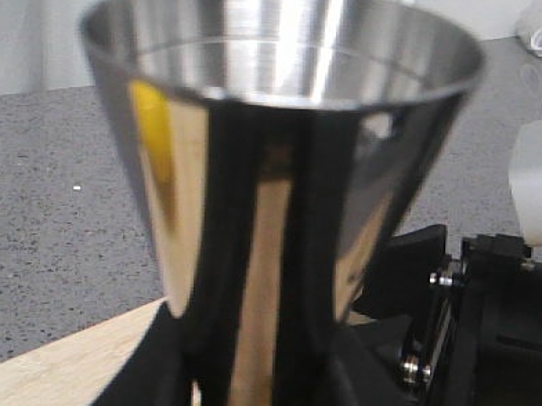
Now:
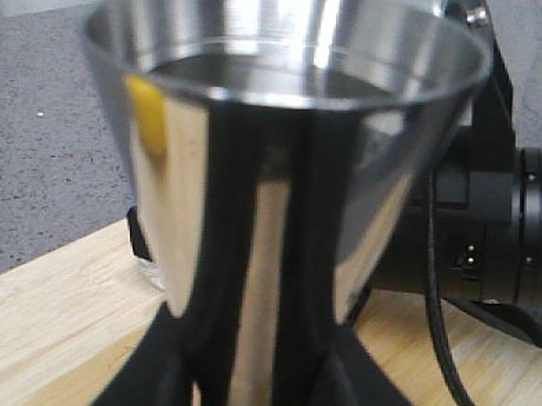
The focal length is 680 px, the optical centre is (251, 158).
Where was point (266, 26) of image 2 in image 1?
moved
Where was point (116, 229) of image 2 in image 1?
[147, 311]
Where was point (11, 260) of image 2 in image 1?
[42, 334]
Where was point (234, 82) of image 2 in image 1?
moved
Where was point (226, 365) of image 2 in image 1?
on the gripper
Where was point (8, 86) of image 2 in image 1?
[48, 158]
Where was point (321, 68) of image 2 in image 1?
moved
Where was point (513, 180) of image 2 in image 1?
moved
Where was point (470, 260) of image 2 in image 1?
moved
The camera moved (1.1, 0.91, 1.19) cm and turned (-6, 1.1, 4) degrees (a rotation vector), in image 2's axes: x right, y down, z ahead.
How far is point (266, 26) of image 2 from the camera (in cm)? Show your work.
In image 1: it moved, so can't triangulate
Depth: about 10.2 cm
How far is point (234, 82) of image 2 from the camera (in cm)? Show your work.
In image 1: it moved, so can't triangulate
Depth: about 10.2 cm
